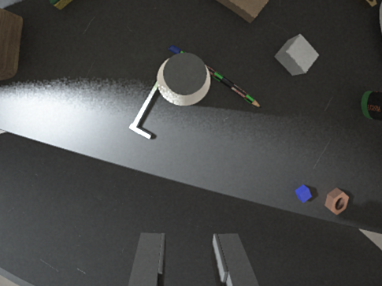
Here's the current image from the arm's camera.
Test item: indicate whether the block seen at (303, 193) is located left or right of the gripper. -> Right.
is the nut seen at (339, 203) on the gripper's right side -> Yes.
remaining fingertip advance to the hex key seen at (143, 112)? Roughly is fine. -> 17 cm.
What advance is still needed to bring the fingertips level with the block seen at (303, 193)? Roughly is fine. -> 16 cm.
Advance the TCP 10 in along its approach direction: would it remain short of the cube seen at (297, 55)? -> No.
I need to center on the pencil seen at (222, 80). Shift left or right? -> Right.
